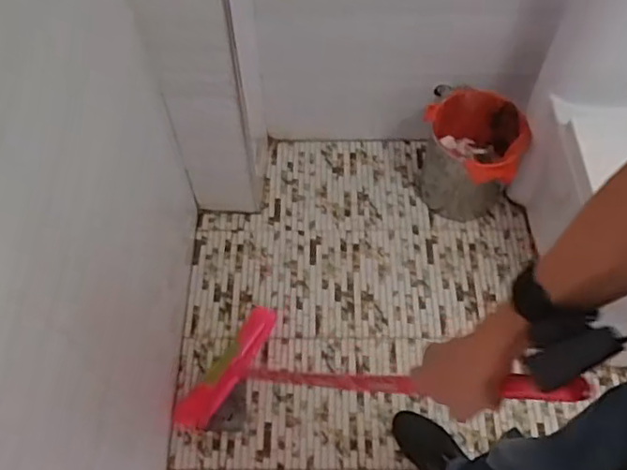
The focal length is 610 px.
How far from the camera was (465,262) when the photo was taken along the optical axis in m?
1.567

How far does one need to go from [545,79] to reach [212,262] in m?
0.900

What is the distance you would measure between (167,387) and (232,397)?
0.495ft

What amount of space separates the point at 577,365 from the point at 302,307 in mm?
1084

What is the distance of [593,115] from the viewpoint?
1.362m

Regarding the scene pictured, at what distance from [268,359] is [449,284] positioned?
0.488 meters

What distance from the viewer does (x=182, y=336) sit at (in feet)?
4.865

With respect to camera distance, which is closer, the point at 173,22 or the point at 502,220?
the point at 173,22

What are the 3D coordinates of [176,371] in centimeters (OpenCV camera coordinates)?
(-31.8, 31.7, 142.8)

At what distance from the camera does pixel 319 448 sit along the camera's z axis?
1336mm

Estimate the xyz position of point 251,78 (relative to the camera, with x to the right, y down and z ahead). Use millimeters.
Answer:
(-160, -406, 1585)

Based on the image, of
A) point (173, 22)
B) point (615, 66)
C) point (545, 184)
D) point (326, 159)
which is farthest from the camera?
point (326, 159)

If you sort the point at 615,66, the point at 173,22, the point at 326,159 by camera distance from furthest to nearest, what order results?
the point at 326,159, the point at 615,66, the point at 173,22

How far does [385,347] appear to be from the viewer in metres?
1.464

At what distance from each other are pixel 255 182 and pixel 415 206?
0.435 meters

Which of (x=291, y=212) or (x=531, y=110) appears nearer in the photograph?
(x=531, y=110)

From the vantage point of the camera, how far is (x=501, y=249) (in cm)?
159.5

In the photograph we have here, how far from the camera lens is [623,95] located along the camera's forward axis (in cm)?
131.7

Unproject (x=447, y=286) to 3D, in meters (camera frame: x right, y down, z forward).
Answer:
(0.336, 0.128, 1.540)

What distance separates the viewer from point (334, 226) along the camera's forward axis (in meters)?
1.630

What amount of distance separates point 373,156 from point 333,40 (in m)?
0.387

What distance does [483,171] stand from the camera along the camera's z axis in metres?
1.408
